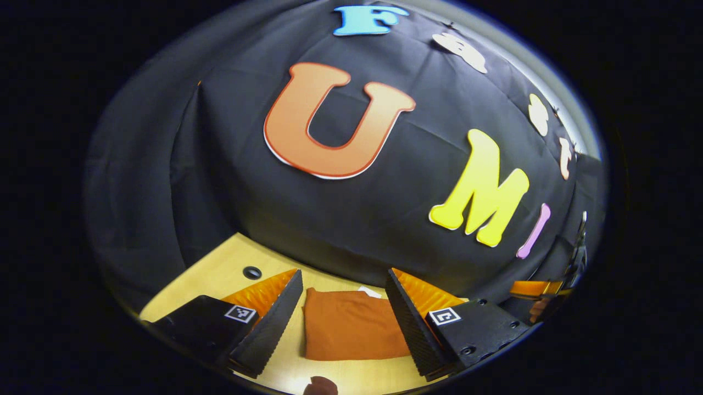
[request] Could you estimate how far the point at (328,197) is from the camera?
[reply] Approx. 41.0 cm.
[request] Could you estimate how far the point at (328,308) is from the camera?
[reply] Approx. 40.9 cm.
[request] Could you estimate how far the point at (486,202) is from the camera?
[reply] Approx. 38.8 cm.
